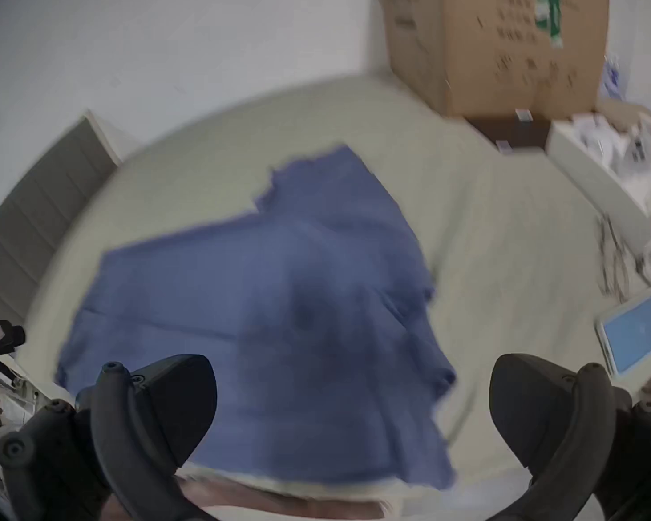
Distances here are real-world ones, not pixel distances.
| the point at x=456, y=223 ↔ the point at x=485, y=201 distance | 0.07 m |
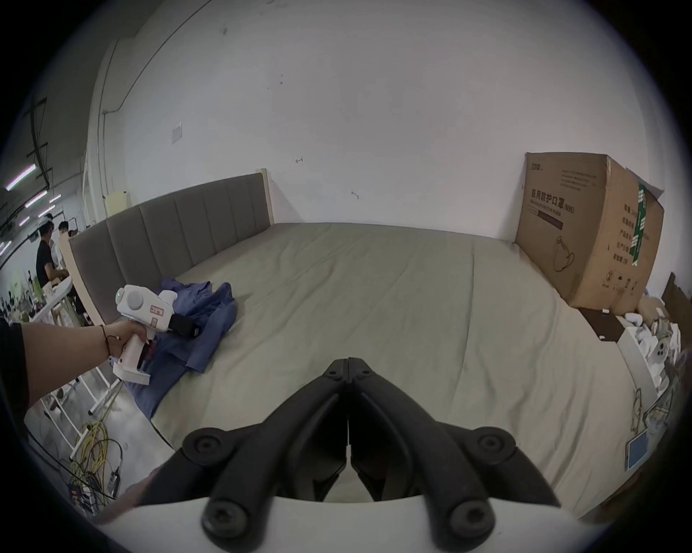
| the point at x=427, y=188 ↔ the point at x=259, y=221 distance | 0.99 m |
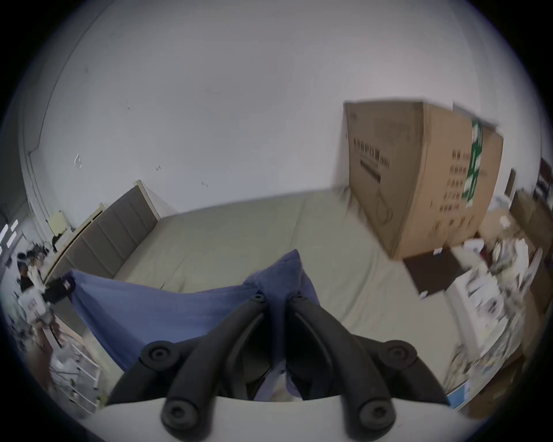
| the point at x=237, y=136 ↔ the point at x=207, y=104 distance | 0.27 m |
